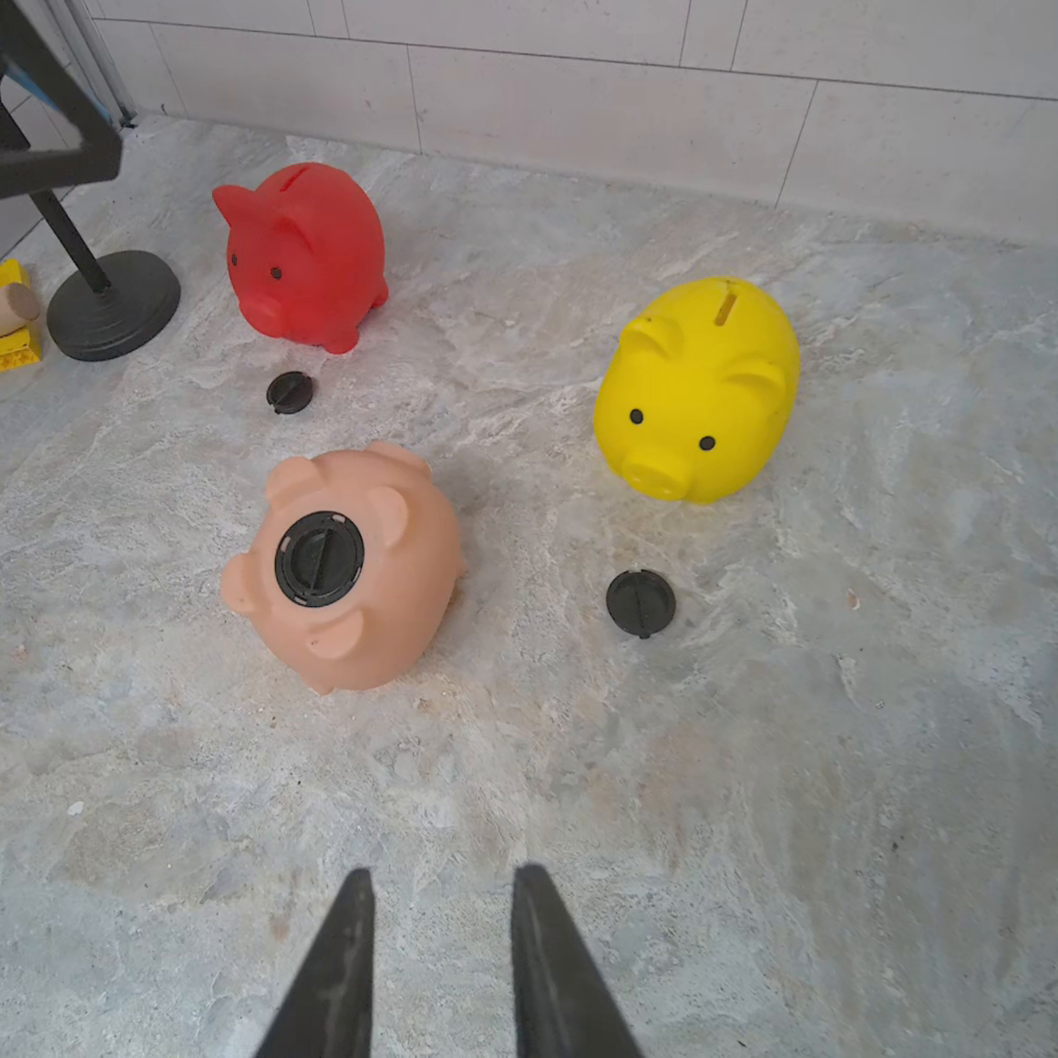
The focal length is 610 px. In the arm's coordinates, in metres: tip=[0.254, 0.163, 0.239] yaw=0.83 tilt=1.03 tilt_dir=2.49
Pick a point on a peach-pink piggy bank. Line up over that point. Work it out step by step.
Peach-pink piggy bank: pixel (339, 585)
Going straight down, the gripper lands at: (514, 936)
Error right in the image ≈ -0.069 m
Error up in the image ≈ 0.126 m
Image right, in the arm's axes = (cos(yaw), sin(yaw)) = (cos(0.83), sin(0.83)) = (0.675, 0.738)
Image up, in the arm's axes = (-sin(yaw), cos(yaw)) = (-0.738, 0.675)
Move = error right · image right + error up · image up = -0.069 · (0.675, 0.738) + 0.126 · (-0.738, 0.675) = (-0.140, 0.034) m
Goal = tip + move = (0.254, 0.163) + (-0.140, 0.034) = (0.114, 0.197) m
Length of the move = √((-0.140)² + 0.034²) = 0.144 m
Lined up already (within 0.02 m)? 0.144 ≥ 0.02, so no
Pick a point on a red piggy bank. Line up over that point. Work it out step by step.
Red piggy bank: pixel (303, 224)
Going straight down, the gripper lands at: (514, 936)
Error right in the image ≈ -0.112 m
Error up in the image ≈ 0.368 m
Image right, in the arm's axes = (cos(yaw), sin(yaw)) = (cos(0.83), sin(0.83)) = (0.675, 0.738)
Image up, in the arm's axes = (-sin(yaw), cos(yaw)) = (-0.738, 0.675)
Move = error right · image right + error up · image up = -0.112 · (0.675, 0.738) + 0.368 · (-0.738, 0.675) = (-0.347, 0.166) m
Goal = tip + move = (0.254, 0.163) + (-0.347, 0.166) = (-0.093, 0.329) m
Length of the move = √((-0.347)² + 0.166²) = 0.385 m
Lined up already (within 0.02 m)? 0.385 ≥ 0.02, so no
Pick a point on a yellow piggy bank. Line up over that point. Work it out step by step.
Yellow piggy bank: pixel (698, 391)
Going straight down, the gripper lands at: (514, 936)
Error right in the image ≈ 0.106 m
Error up in the image ≈ 0.212 m
Image right, in the arm's axes = (cos(yaw), sin(yaw)) = (cos(0.83), sin(0.83)) = (0.675, 0.738)
Image up, in the arm's axes = (-sin(yaw), cos(yaw)) = (-0.738, 0.675)
Move = error right · image right + error up · image up = 0.106 · (0.675, 0.738) + 0.212 · (-0.738, 0.675) = (-0.085, 0.221) m
Goal = tip + move = (0.254, 0.163) + (-0.085, 0.221) = (0.169, 0.384) m
Length of the move = √((-0.085)² + 0.221²) = 0.237 m
Lined up already (within 0.02 m)? 0.237 ≥ 0.02, so no
